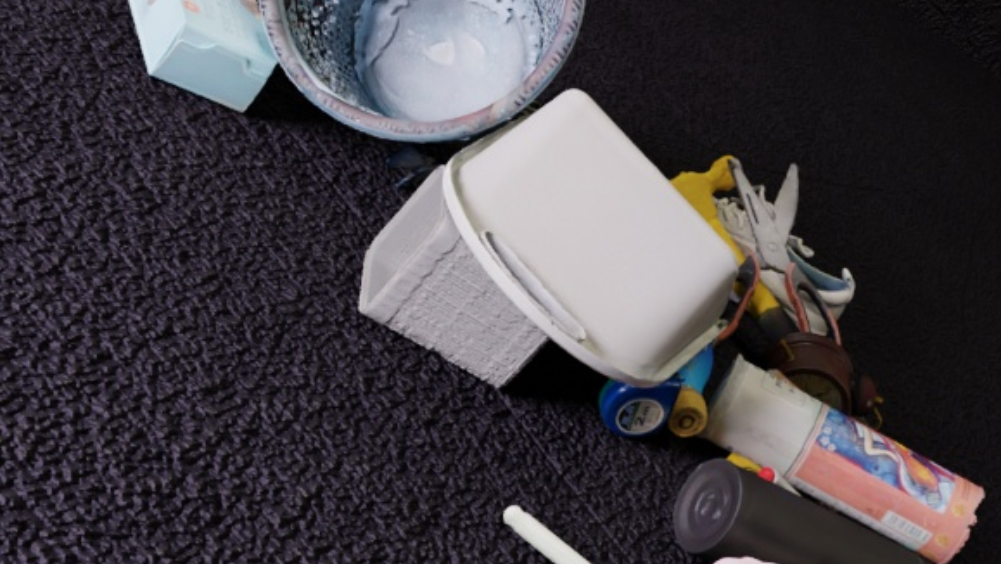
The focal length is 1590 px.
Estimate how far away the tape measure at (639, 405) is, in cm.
113.1
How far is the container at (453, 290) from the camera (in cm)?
105.9
